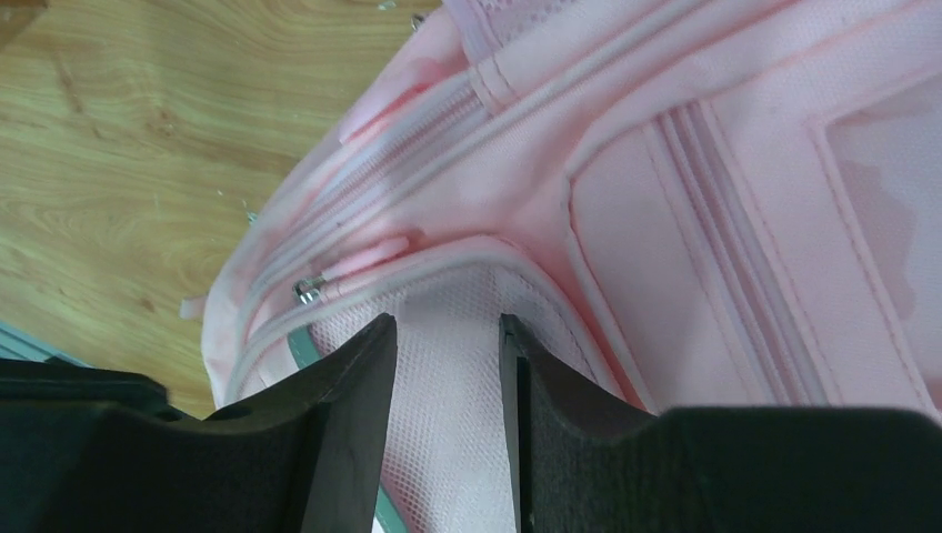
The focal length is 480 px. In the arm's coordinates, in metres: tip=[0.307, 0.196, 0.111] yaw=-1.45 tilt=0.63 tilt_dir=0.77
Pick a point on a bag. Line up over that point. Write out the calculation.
Bag: at (635, 172)
Going straight down, the gripper lands at: (447, 326)
Error right in the image ≈ 0.049 m
Error up in the image ≈ 0.050 m
Image right, in the arm's axes = (cos(yaw), sin(yaw)) = (cos(-1.45), sin(-1.45)) = (0.121, -0.993)
Image up, in the arm's axes = (-sin(yaw), cos(yaw)) = (0.993, 0.121)
Move = error right × image right + error up × image up = 0.049 × (0.121, -0.993) + 0.050 × (0.993, 0.121) = (0.056, -0.043) m
Target = tip + move = (0.307, 0.196) + (0.056, -0.043) = (0.363, 0.153) m
Length of the move = √(0.056² + (-0.043)²) = 0.071 m
Lined up before moving (within 0.02 m)? 0.071 ≥ 0.02, so no
